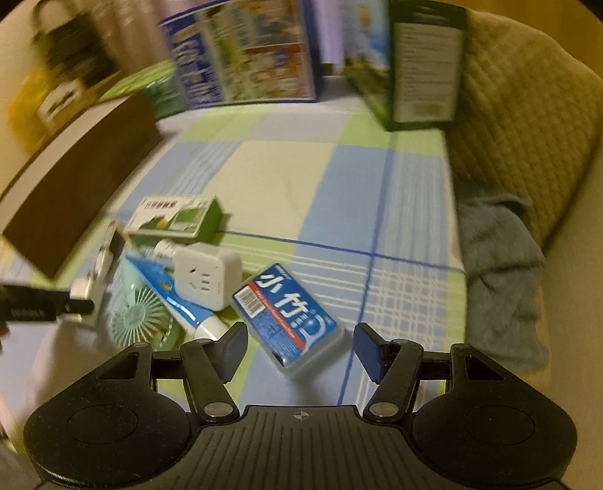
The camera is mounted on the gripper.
Q1. Of the two, the blue packet near (x=288, y=314) and the spot at pixel (x=180, y=78), which is closest to the camera?
A1. blue packet near (x=288, y=314)

Q2. How much farther away does the spot at pixel (x=534, y=295) sit than the spot at pixel (x=357, y=162)? Use centimetres. Roughly is fine. Leave out the unit.
A2. 11

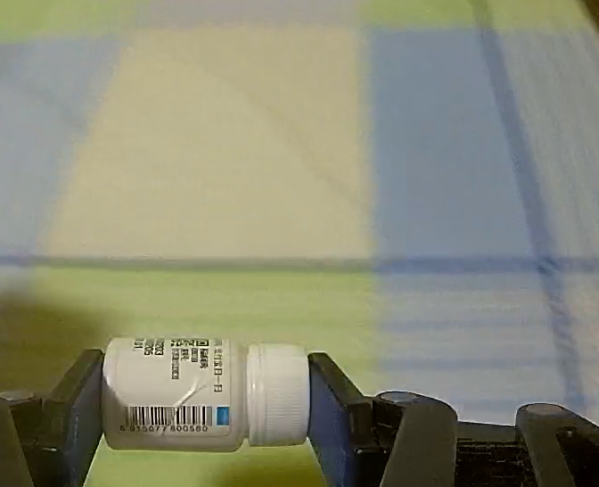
Q3. Of the two, the spot at pixel (x=462, y=18) and the small white pill bottle near (x=199, y=394), which is closest to the camera?
A3. small white pill bottle near (x=199, y=394)

Q4. How much farther away does the spot at pixel (x=305, y=198) sit than the spot at pixel (x=548, y=453)? Use centimetres. Roughly is fine. Leave out the unit.
A4. 22

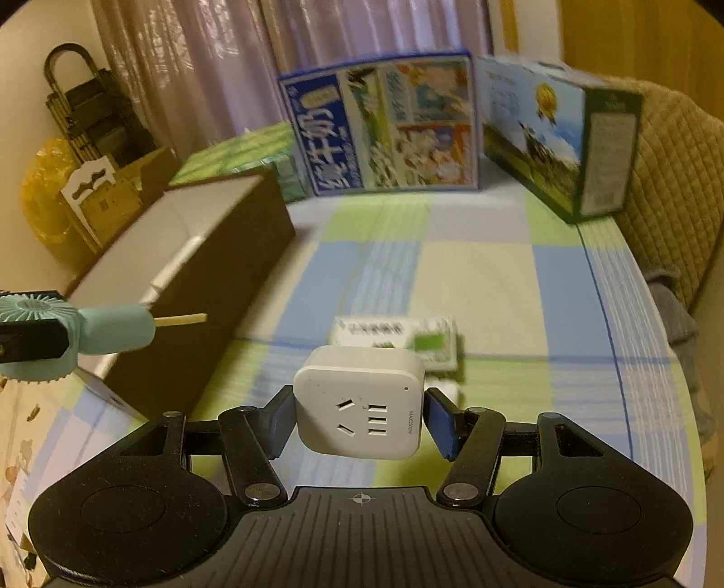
Q5. Of the two, the spot at pixel (x=417, y=163) and the white socket cube near (x=360, y=414), which is closest to the camera?
A5. white socket cube near (x=360, y=414)

